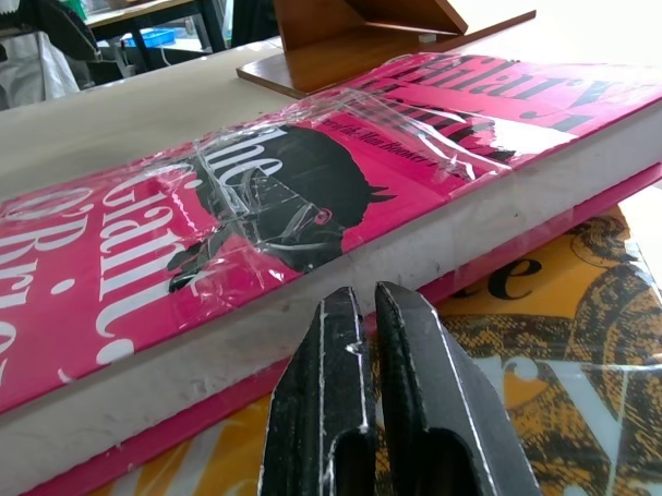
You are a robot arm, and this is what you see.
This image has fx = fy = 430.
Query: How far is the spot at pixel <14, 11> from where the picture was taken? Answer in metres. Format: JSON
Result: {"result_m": 0.252}
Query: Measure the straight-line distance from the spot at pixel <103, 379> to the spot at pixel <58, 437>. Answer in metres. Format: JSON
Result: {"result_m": 0.018}
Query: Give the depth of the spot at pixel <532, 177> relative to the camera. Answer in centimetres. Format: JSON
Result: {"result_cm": 12.1}
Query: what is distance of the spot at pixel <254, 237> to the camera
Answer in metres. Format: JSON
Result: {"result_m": 0.116}
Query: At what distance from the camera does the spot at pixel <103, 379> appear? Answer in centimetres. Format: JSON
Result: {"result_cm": 9.0}
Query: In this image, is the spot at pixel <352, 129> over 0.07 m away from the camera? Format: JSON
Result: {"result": true}
